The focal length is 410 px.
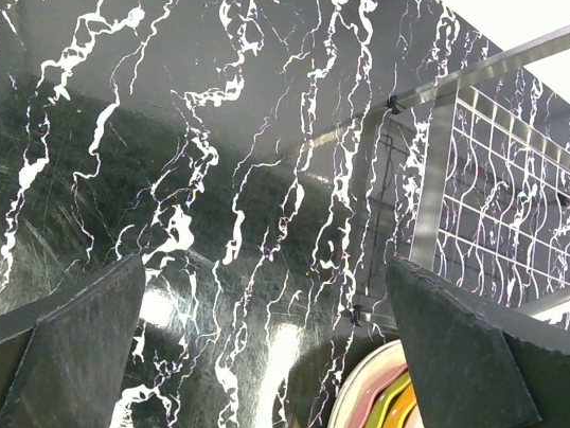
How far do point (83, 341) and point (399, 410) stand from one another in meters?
0.347

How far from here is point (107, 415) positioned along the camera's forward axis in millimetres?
113

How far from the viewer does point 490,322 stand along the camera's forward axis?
8.7cm

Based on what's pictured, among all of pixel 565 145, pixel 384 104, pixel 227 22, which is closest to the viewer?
pixel 227 22

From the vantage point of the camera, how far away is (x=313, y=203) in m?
0.437

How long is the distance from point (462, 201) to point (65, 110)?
1.571 feet

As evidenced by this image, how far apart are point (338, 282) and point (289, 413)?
0.140 m

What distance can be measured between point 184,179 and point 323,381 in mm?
249

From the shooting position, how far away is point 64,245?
12.50 inches

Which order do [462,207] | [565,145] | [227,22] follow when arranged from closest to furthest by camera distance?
[227,22]
[462,207]
[565,145]

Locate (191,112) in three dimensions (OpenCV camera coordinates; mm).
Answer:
(-87, -93, 378)

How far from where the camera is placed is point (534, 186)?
645 millimetres

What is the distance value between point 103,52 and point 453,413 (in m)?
0.363

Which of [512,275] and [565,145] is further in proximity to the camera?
[565,145]

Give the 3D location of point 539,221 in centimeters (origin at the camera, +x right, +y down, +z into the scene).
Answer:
(39.4, 1.2, 64.4)

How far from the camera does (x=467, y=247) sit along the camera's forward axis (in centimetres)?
55.5

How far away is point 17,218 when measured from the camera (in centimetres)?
30.3

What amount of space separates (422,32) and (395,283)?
0.501m

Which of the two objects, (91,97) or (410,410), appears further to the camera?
(410,410)

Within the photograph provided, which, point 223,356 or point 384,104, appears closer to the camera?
point 223,356

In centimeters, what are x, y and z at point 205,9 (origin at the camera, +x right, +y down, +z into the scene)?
(-7.7, -19.7, 39.3)

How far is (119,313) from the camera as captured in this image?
0.396 feet

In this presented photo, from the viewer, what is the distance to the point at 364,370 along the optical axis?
1.412ft
